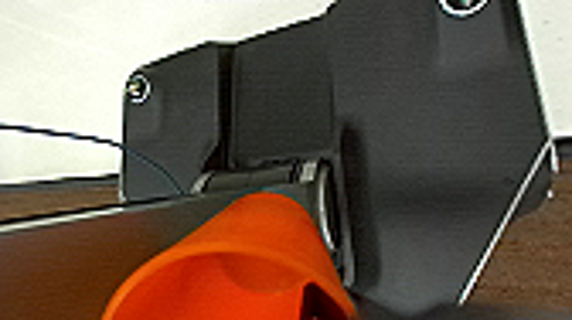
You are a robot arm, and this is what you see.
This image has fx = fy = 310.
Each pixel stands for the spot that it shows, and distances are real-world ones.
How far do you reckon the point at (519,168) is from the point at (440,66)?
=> 5.8 inches or so.
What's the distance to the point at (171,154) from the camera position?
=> 21.0 inches, roughly.
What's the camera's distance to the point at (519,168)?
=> I'd estimate 12.9 inches.
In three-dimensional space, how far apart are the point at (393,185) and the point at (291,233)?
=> That's roughly 10.7 inches.
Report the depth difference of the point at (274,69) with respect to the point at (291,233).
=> Roughly 15.3 inches farther from the camera.
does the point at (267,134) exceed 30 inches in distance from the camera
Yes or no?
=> no
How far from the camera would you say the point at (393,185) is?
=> I'd say 14.7 inches.
